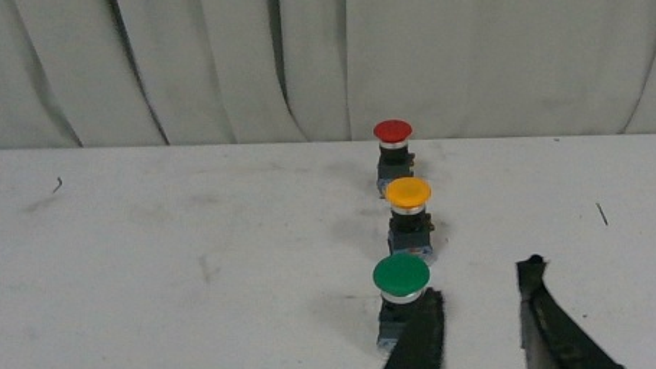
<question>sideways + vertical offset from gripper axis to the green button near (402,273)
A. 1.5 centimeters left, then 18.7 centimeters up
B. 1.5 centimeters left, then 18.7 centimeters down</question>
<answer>B</answer>
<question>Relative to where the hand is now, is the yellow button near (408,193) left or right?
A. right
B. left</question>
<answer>B</answer>
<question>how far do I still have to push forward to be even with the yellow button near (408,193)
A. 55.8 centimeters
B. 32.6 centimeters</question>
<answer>B</answer>
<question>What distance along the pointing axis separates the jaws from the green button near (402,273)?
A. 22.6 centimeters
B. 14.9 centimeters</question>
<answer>A</answer>
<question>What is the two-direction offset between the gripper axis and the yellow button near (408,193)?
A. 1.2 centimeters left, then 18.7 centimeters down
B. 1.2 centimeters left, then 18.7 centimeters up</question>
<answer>A</answer>
